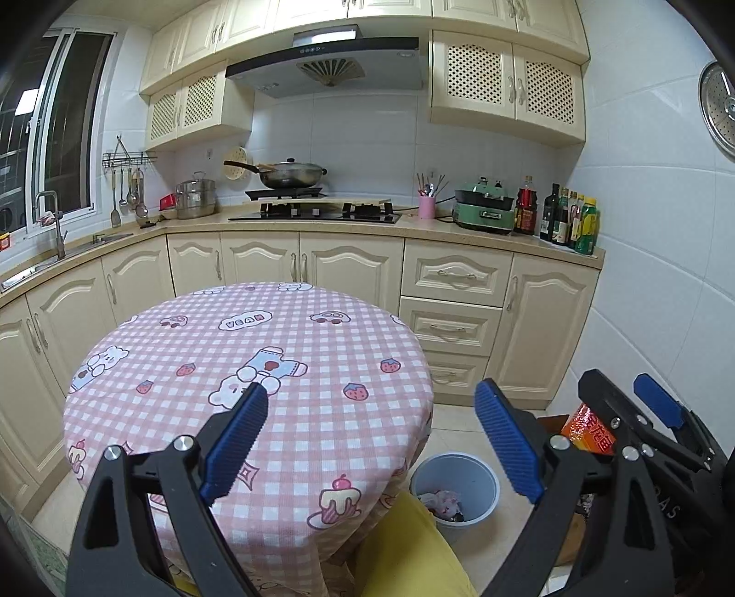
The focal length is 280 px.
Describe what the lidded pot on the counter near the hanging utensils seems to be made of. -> It seems to be made of shiny metal, likely stainless steel.
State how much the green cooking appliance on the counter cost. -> Can't tell from the photo.
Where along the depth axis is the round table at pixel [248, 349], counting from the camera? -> From the viewpoint of this photo, the round table at pixel [248, 349] is 37.5 centimetres away.
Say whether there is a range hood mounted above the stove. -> Yes, there is.
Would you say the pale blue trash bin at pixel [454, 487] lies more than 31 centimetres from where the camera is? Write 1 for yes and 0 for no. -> 1
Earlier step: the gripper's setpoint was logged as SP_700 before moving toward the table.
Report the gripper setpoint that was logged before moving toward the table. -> The logged gripper setpoint was SP_700.
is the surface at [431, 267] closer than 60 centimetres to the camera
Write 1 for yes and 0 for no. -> 0
